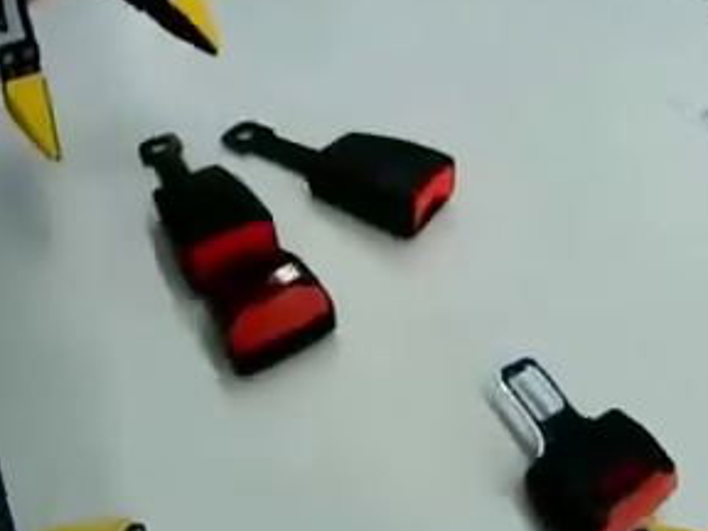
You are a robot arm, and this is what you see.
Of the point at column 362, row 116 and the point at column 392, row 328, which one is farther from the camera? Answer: the point at column 362, row 116
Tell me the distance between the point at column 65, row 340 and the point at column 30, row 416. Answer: 4.6 centimetres
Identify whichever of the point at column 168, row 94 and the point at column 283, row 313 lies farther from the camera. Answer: the point at column 168, row 94
